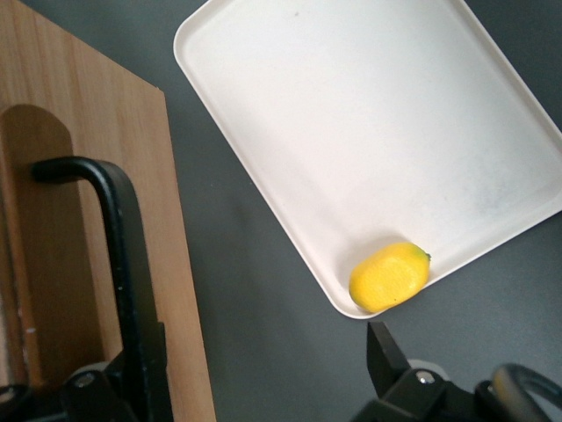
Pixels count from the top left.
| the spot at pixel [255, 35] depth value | 37 cm |
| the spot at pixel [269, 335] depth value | 39 cm |
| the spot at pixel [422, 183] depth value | 34 cm |
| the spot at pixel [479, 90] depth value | 33 cm |
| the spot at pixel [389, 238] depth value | 35 cm |
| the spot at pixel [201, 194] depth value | 40 cm |
